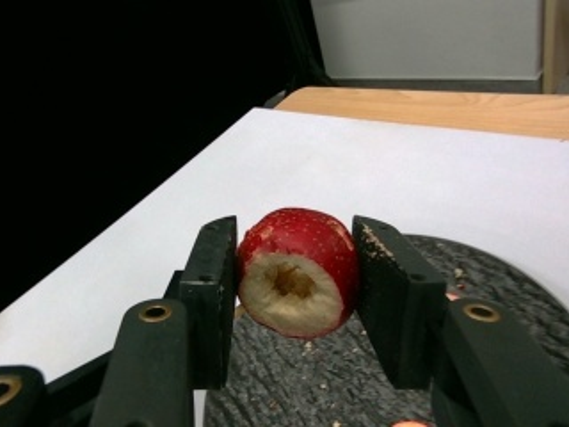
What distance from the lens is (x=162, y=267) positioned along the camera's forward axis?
0.39 m

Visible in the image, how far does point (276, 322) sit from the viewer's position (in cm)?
9.3

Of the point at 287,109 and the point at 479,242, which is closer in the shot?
the point at 479,242

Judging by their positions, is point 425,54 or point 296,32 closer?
point 296,32

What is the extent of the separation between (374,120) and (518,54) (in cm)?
110.2

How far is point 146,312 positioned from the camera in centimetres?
6.6

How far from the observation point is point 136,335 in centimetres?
5.9

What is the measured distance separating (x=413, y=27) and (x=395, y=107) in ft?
3.55

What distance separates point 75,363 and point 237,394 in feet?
0.61

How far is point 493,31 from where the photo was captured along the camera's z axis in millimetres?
1265

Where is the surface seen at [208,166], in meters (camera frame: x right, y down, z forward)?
(-0.103, -0.064, 0.517)

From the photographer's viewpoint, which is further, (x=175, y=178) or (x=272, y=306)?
(x=175, y=178)

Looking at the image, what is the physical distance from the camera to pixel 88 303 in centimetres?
39.7

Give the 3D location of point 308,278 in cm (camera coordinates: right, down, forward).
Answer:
(0.5, 1.5, 9.0)

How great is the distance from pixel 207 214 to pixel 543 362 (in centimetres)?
39.9

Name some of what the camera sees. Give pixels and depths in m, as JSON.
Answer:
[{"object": "dark plate", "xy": [543, 308], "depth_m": 0.209}, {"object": "cored red hawthorn", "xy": [296, 269], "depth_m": 0.090}]

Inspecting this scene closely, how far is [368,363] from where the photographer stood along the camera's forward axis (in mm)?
234

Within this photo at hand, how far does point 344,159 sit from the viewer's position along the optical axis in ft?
1.35
